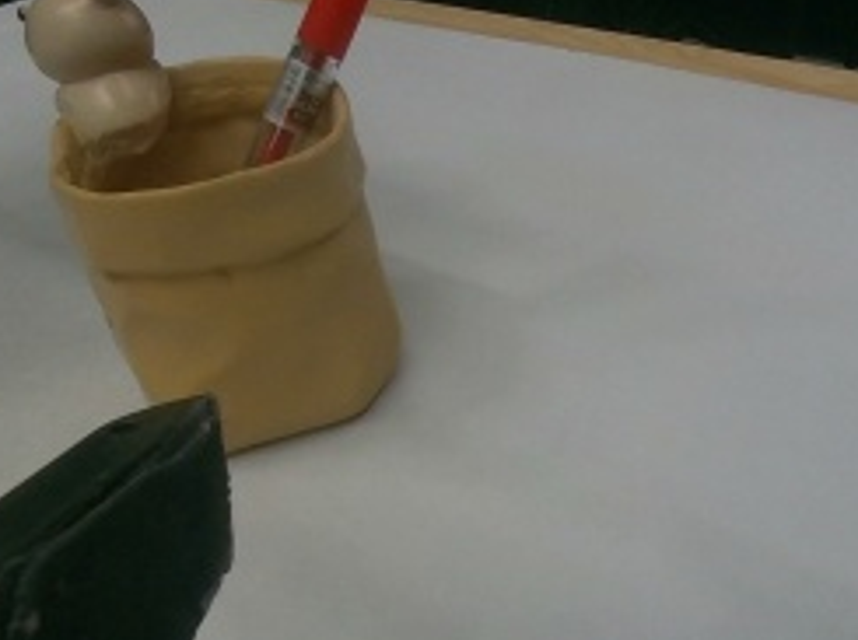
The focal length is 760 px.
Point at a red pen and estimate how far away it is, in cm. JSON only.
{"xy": [327, 26], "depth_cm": 17.3}
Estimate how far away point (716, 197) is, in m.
0.293
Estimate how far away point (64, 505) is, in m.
0.061
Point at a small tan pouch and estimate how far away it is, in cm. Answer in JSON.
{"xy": [229, 250], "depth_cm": 15.7}
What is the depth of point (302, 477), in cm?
19.3
